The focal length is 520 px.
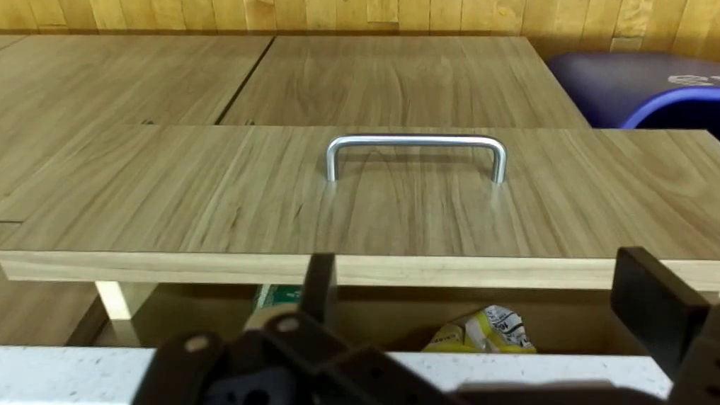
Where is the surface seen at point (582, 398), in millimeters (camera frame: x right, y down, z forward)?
(41, 36, 93)

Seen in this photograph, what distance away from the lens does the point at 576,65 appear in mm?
797

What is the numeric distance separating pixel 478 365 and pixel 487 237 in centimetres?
6.6

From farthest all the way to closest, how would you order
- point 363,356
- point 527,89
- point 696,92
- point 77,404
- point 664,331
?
point 527,89
point 696,92
point 77,404
point 664,331
point 363,356

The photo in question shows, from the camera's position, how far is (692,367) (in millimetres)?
90

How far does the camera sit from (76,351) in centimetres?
27.5

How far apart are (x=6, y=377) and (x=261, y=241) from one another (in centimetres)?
14.3

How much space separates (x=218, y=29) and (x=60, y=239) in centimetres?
83.7

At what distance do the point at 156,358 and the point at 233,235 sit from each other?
0.179 meters

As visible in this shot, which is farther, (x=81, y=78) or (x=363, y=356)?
(x=81, y=78)

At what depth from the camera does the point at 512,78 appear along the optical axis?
0.725m

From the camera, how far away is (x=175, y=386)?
95mm

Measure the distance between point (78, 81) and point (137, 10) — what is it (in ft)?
1.193

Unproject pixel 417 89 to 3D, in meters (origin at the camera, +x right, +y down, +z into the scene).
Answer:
(0.077, -0.150, 0.693)

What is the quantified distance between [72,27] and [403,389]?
1.169 metres

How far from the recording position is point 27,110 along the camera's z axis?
2.067ft

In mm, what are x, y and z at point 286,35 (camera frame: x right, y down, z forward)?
(-142, -325, 1026)

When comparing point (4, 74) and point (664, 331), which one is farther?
point (4, 74)

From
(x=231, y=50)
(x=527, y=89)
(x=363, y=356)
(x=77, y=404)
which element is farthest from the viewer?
(x=231, y=50)

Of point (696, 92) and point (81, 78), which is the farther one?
point (81, 78)

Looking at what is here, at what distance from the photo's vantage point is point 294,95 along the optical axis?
689 millimetres

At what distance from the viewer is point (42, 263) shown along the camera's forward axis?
0.900 feet

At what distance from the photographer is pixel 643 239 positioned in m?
0.265
